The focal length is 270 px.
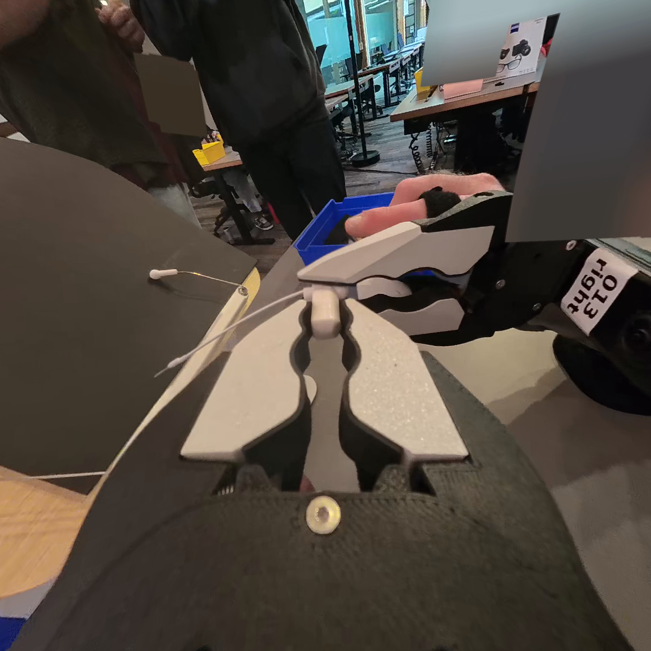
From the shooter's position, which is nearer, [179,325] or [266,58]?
[179,325]

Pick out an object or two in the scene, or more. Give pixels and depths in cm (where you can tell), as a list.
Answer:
- grey tabletop (587, 468): 26.6 cm
- dark curved board (89, 281): 25.5 cm
- blue bin (316, 244)

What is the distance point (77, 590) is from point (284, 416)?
4.4cm

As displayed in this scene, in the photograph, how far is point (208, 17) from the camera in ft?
2.493

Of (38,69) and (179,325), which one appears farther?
(38,69)

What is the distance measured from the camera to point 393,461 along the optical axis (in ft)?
0.209

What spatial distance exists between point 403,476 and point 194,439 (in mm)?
49

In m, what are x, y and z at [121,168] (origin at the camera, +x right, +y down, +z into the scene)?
(-0.538, -0.416, 0.722)

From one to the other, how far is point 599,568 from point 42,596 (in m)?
0.555

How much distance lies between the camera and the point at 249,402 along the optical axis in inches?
2.94

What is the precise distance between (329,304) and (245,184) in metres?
2.803

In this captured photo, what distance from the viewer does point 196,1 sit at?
2.421ft

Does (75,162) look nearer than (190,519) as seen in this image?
No

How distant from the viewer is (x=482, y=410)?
0.240 feet

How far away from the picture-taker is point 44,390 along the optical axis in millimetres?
199

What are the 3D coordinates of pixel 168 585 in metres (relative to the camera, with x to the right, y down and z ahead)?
(-0.024, 0.039, 0.041)

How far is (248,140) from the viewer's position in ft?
3.152

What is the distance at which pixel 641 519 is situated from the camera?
234mm
